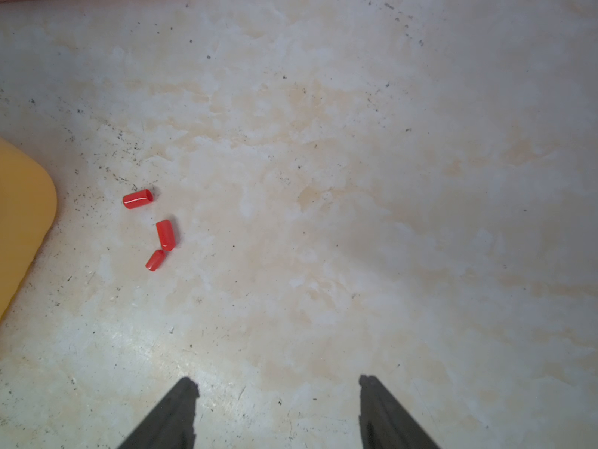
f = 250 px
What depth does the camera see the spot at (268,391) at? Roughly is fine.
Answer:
0.20m.
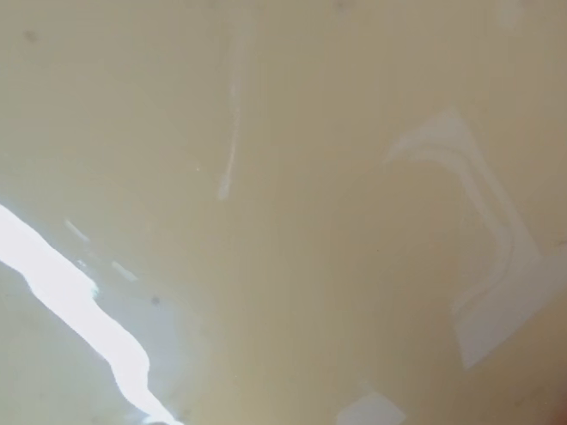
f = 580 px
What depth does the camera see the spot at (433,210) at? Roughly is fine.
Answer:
0.08m.
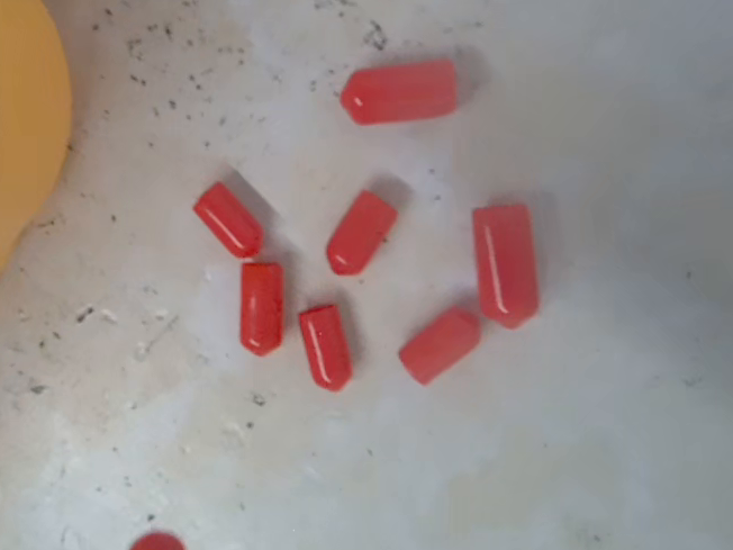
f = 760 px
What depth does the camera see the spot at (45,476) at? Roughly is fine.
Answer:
0.20m.
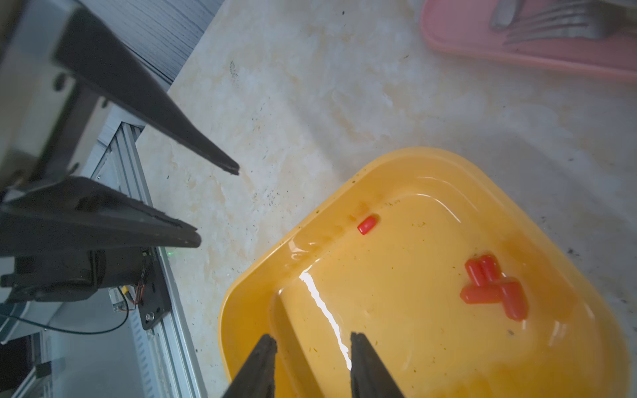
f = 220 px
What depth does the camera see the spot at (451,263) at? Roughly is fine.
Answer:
0.18m.
